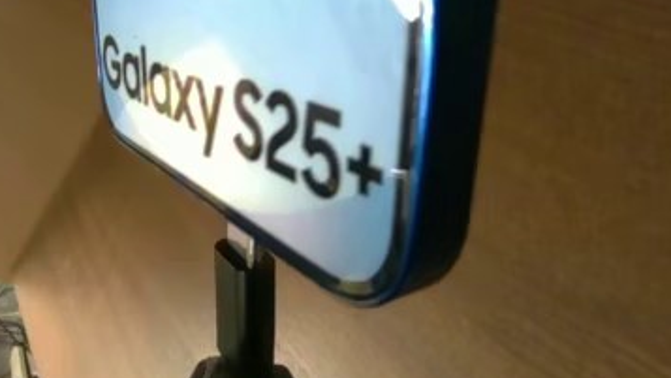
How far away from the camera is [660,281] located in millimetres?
315

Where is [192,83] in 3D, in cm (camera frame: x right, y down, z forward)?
(-1.8, -1.3, 7.4)

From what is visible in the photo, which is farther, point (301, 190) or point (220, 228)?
point (220, 228)

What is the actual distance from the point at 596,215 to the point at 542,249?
0.033 metres

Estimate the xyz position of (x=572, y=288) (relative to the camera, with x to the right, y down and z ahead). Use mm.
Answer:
(122, 52, 340)

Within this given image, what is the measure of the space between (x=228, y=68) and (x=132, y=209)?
2.109ft

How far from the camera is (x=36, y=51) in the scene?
72.9 cm

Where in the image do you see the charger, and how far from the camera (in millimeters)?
(241, 301), 89 millimeters

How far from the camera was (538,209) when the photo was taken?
36.8 cm

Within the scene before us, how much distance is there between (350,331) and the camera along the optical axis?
421mm

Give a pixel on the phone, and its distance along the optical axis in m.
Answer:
(279, 2), 0.059 m

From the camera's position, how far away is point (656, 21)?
362mm

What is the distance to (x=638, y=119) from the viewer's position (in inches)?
13.76

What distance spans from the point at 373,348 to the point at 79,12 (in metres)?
0.584

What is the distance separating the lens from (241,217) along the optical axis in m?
0.072

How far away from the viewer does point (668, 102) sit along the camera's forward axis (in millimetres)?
343

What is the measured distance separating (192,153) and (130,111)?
0.066ft

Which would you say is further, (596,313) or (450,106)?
(596,313)

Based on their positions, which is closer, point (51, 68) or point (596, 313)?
point (596, 313)
